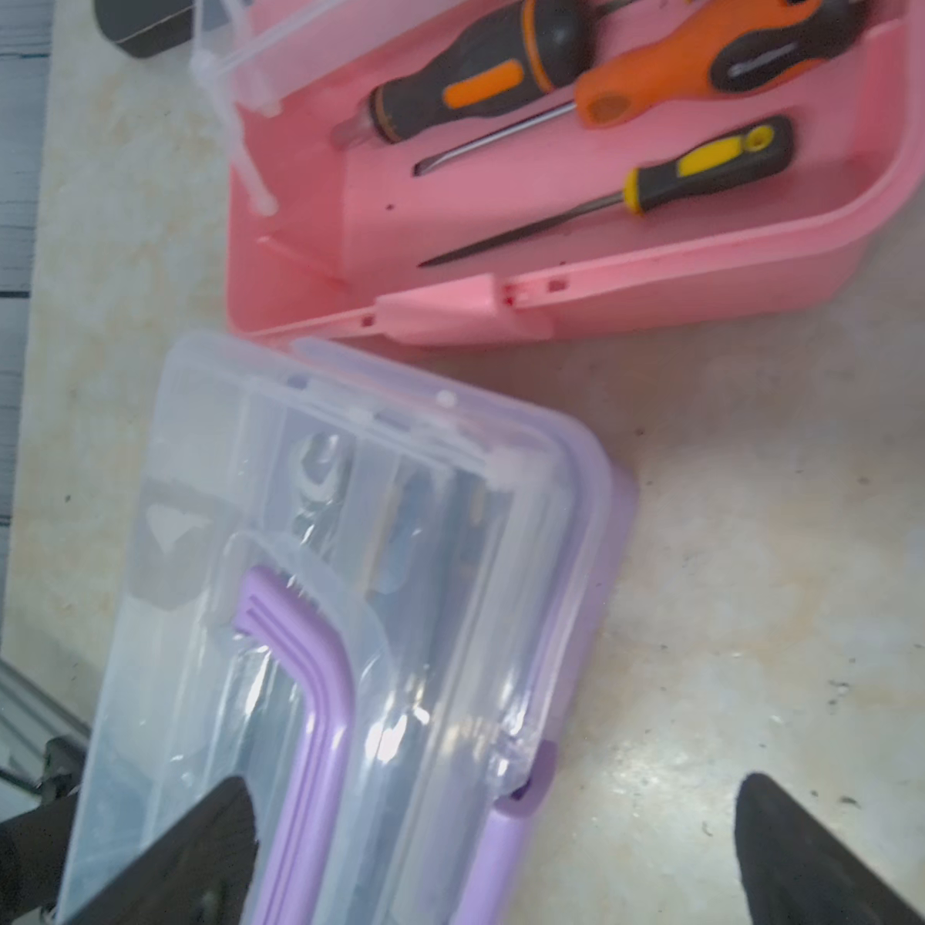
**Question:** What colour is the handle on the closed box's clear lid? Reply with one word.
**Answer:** Purple

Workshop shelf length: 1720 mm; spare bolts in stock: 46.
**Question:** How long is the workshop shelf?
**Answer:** The workshop shelf is 1720 mm long.

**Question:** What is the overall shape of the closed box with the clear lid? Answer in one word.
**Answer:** Rectangular

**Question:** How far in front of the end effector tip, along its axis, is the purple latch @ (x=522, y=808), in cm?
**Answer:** Approximately 3.2 cm

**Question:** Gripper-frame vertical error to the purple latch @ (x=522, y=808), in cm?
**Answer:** Down 6.0 cm

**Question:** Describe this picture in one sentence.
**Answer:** An open box holding screwdrivers sits beside a closed box with a clear lid and a carrying handle on a pale, speckled surface.

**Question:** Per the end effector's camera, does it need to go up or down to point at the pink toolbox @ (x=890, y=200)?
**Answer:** Up

